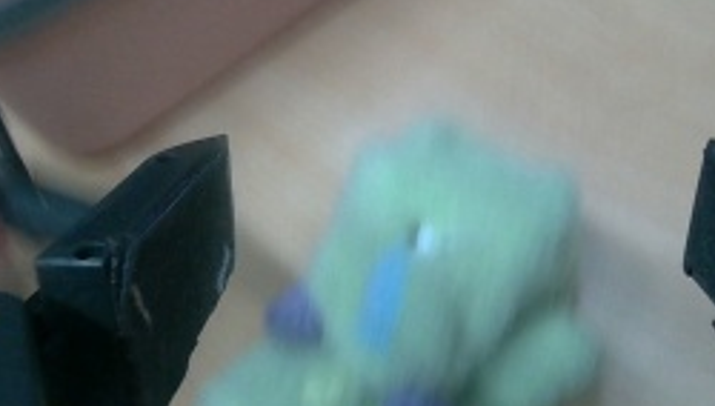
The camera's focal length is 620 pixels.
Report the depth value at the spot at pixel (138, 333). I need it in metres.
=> 0.072
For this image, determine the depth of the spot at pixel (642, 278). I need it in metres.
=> 0.192
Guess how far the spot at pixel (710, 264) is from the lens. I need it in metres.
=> 0.088
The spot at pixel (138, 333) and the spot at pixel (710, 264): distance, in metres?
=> 0.078
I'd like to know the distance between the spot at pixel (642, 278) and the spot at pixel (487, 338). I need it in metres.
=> 0.058
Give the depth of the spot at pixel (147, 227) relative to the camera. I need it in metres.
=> 0.074
